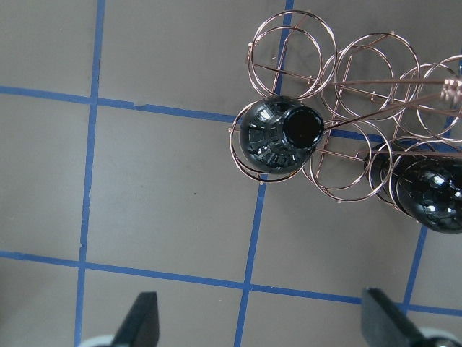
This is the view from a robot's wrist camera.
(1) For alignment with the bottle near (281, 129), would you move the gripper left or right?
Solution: right
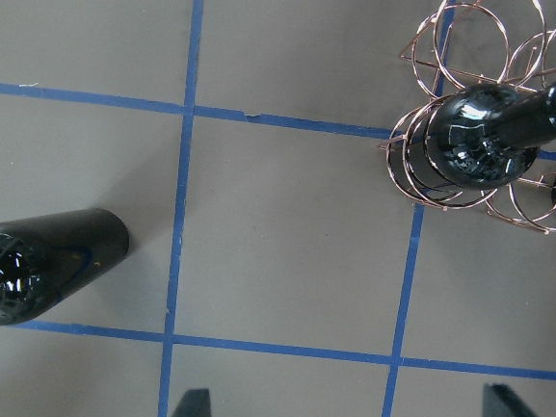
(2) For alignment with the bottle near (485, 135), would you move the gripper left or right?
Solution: right
